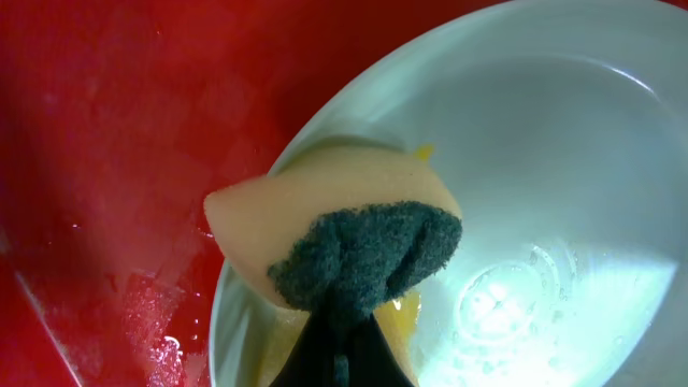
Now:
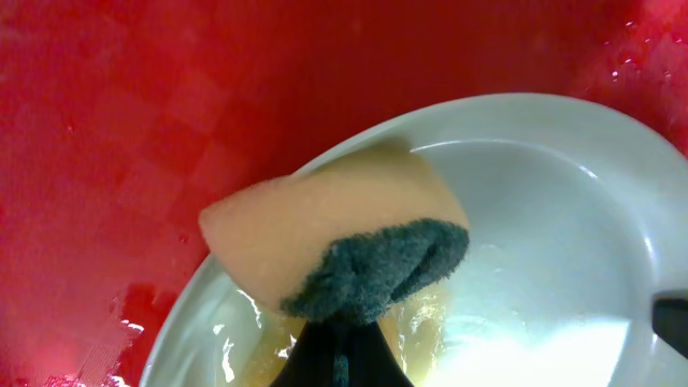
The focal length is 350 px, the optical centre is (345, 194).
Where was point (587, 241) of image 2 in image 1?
[645, 179]
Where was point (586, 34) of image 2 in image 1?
out of view
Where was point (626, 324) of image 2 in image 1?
[676, 269]
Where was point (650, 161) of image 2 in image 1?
out of view
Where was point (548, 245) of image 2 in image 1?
[605, 181]
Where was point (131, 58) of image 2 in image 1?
out of view
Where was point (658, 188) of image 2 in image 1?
out of view
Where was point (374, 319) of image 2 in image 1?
on the gripper
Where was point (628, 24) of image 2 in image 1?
out of view
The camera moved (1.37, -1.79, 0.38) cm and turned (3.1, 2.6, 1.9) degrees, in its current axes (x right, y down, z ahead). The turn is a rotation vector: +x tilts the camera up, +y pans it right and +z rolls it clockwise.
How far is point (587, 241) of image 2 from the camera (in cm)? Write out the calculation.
Same point in image 1: (645, 179)
Lens distortion: small
Corrected for the turn = (645, 179) rotated by (-3.1, -2.6, -1.9) degrees = (618, 189)
Shift in y = 189 - 241 = -52 px
Pixels from centre = 189 - 194 = -5 px
Depth = (focal length * move down - pixels from centre * move ahead) / shift = (350 * (-1.79) - (-5) * 0.38) / (-52) = (-626.5 - (-1.9)) / (-52) = -624.6 / (-52) = 12.0 cm
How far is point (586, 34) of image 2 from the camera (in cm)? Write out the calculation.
Same point in image 1: out of view, so can't triangulate
Estimated depth ~ 10.4 cm
